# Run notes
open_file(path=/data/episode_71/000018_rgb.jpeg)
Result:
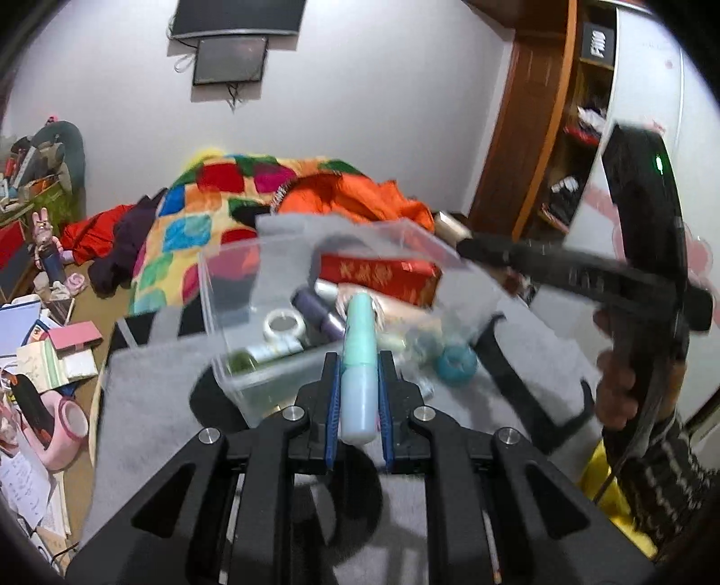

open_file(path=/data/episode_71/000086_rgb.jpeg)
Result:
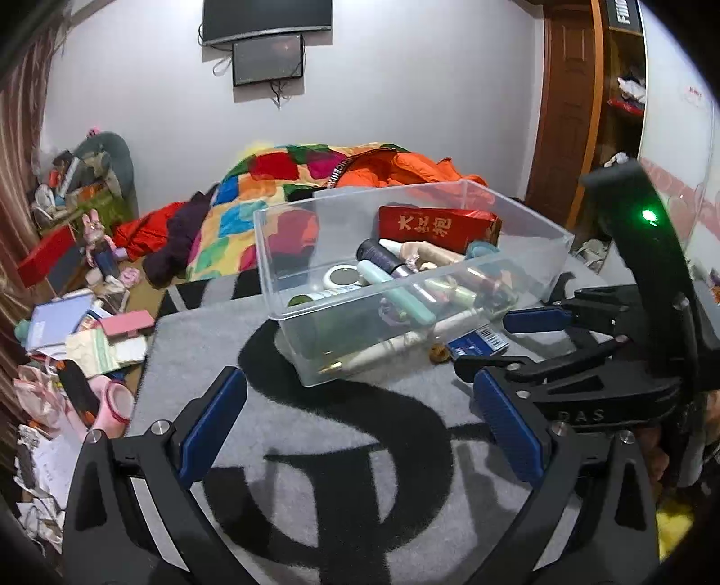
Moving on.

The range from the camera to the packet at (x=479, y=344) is 19.3 cm.
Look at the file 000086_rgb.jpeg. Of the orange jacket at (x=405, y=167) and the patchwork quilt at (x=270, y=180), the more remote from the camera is the patchwork quilt.
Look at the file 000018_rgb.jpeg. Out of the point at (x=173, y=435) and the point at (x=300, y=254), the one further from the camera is the point at (x=300, y=254).
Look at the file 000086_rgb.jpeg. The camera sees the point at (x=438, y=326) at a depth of 18.8 cm.
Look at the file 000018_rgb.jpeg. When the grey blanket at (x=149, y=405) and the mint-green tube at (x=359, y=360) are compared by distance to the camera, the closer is the mint-green tube.
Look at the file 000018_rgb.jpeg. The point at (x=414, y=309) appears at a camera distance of 30.7 cm.
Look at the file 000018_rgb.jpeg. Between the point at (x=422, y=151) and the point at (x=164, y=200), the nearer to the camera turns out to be the point at (x=164, y=200).
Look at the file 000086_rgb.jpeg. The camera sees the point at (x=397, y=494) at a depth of 11.5 cm.
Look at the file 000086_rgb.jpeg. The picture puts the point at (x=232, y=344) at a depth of 20.5 cm.
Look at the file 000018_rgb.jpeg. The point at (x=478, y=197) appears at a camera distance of 229.9 cm.
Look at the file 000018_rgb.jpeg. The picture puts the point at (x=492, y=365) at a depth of 26.9 cm.
